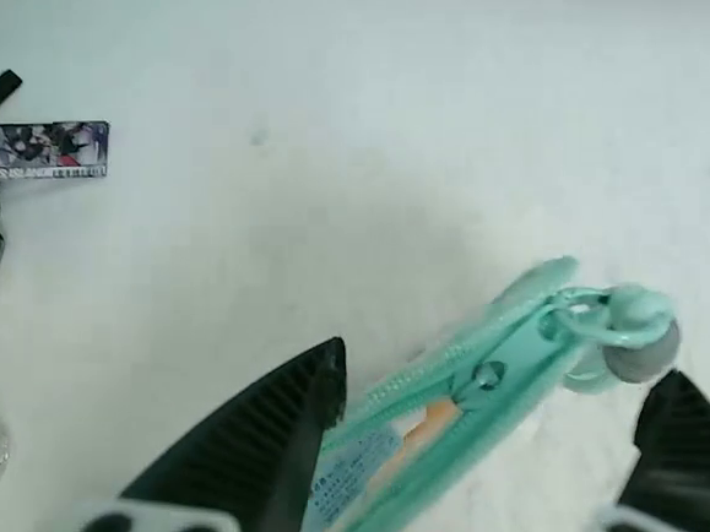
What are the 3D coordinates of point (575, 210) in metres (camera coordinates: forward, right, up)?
(0.325, 0.132, 0.033)

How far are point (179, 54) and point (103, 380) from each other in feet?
0.847

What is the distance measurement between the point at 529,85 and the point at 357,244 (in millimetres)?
152

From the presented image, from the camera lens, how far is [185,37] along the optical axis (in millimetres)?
454

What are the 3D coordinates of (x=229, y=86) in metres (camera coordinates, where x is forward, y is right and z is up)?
(0.427, -0.095, 0.137)

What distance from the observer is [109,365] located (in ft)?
1.279

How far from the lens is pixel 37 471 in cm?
38.6

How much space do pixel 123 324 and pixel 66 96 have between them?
0.216 meters

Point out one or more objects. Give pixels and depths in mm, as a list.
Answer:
- small printed strip (49,150): 440 mm
- teal zipper (465,381): 137 mm

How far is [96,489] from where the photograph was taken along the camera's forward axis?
36.8 cm

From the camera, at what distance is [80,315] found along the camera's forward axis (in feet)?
1.341

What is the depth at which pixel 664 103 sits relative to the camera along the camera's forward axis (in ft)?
1.068

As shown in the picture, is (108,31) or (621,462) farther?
(108,31)

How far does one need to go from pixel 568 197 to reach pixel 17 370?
1.310 ft

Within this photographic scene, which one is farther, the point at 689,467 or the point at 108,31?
the point at 108,31

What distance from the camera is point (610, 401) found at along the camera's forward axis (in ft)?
0.961

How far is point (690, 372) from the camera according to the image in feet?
0.937

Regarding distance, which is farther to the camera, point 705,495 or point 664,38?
point 664,38
